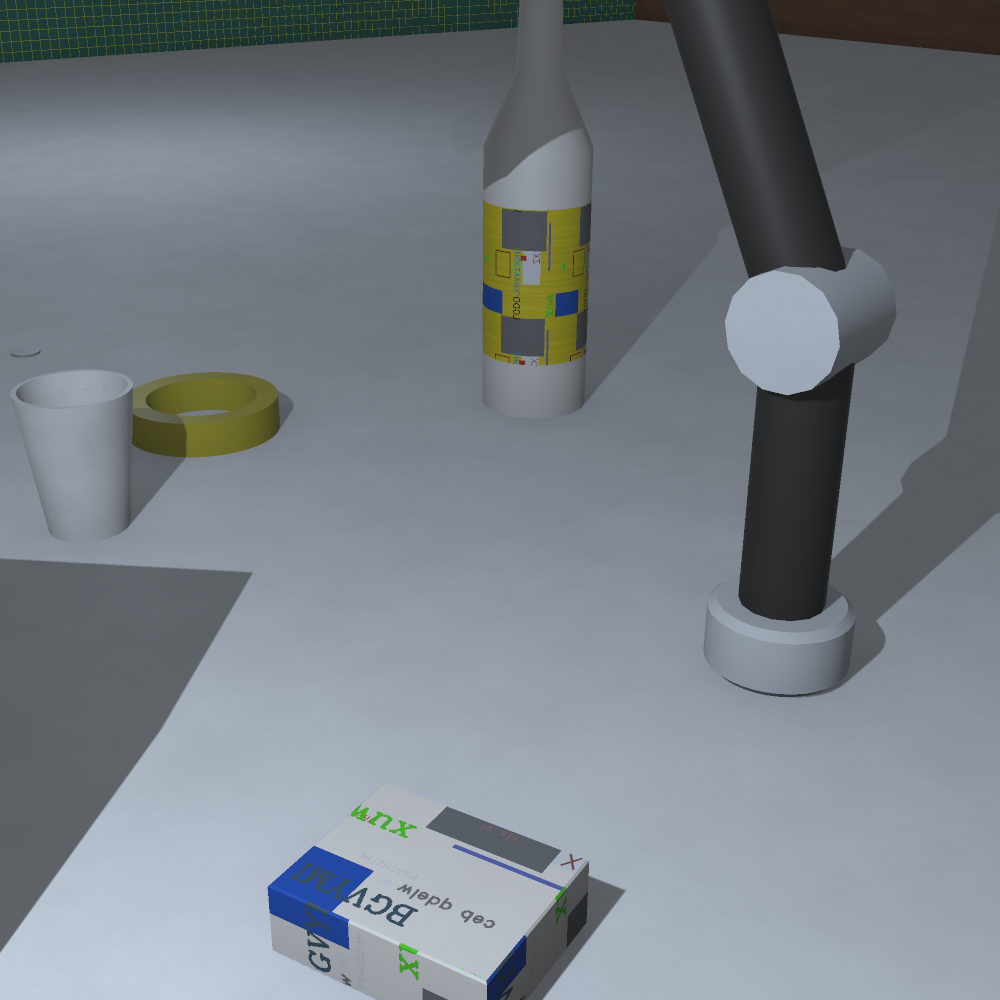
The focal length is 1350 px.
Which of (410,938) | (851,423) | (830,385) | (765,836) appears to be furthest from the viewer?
(851,423)

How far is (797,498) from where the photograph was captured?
0.606 metres

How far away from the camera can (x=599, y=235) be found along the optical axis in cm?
149.4

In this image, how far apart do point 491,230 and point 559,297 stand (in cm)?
6.6

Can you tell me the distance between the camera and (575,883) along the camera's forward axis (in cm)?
47.5

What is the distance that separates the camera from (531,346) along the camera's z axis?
94.9cm

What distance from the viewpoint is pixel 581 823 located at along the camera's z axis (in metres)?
0.548

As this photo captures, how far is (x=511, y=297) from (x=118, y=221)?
767mm

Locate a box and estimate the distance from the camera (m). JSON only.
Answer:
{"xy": [428, 903], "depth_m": 0.460}

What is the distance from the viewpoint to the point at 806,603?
0.629 m

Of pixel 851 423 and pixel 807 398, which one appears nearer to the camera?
pixel 807 398

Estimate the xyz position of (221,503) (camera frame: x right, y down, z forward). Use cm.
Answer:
(-17.2, 0.2, 83.1)

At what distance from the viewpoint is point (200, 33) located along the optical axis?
3.213 meters

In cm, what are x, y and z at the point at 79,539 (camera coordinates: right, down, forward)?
(-24.3, 2.3, 77.9)

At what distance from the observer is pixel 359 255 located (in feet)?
4.603

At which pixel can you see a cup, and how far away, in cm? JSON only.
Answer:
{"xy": [79, 449], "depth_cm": 75.0}

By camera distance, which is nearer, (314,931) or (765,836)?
(314,931)

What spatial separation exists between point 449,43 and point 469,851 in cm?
318.1

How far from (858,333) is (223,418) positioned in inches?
18.53
